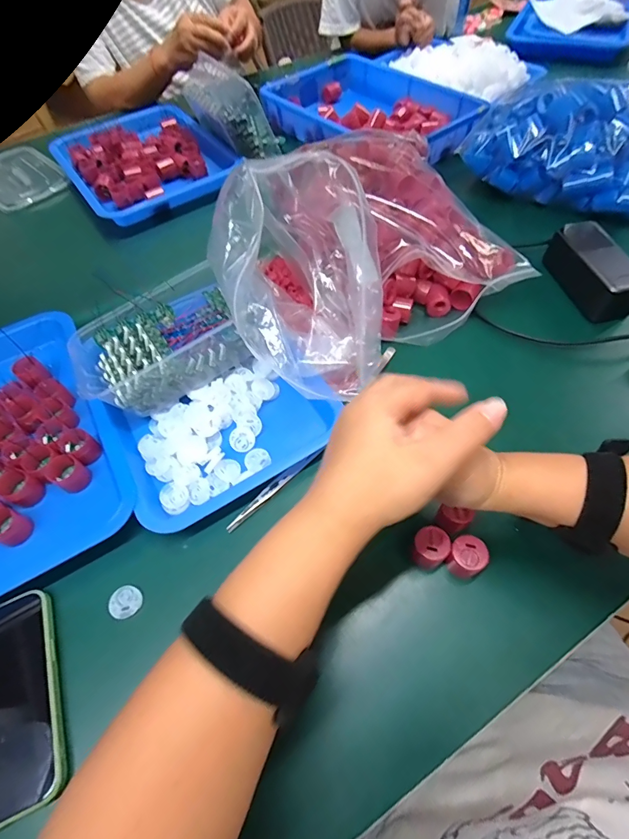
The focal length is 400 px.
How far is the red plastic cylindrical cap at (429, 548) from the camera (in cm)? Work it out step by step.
Edge pixels: (431, 525), (431, 570)
Real size: about 3.9 cm
Size in the image = 570 - 525 = 45 px
Depth = focal length * real size / size in the image = 400 * 3.9 / 45 = 34.7 cm
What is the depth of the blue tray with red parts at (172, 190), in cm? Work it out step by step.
Edge pixels: (49, 144), (238, 162)
Real size: about 35.4 cm
Size in the image = sqrt((238 - 49)^2 + (162 - 144)^2) = 190 px
Depth = focal length * real size / size in the image = 400 * 35.4 / 190 = 74.5 cm
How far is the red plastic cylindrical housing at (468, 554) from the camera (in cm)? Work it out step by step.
Edge pixels: (468, 534), (468, 579)
Real size: about 3.9 cm
Size in the image = 579 - 534 = 45 px
Depth = focal length * real size / size in the image = 400 * 3.9 / 45 = 34.7 cm
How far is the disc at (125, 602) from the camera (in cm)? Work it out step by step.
Edge pixels: (107, 602), (143, 602)
Real size: about 3.1 cm
Size in the image = 143 - 107 = 36 px
Depth = focal length * real size / size in the image = 400 * 3.1 / 36 = 34.4 cm
